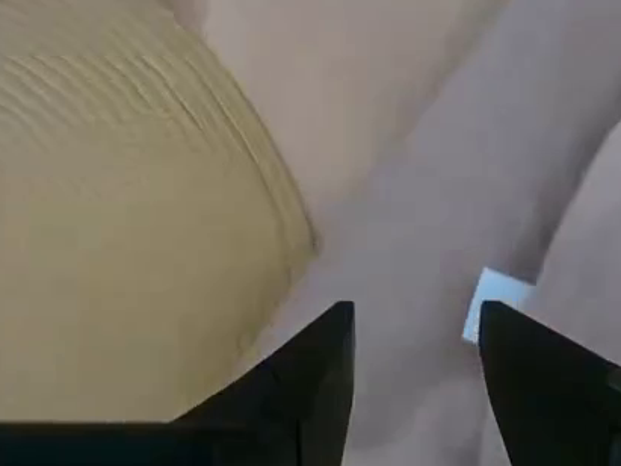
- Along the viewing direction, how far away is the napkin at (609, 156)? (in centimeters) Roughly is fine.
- Estimated at 16 cm.
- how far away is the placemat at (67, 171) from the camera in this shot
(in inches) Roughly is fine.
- I'd say 7 in.
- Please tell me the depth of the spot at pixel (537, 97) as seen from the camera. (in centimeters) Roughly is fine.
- About 18 cm.
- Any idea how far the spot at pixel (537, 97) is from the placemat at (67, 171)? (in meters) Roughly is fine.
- About 0.17 m.
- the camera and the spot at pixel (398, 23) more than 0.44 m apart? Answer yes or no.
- No.
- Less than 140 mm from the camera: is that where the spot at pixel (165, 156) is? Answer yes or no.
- No.
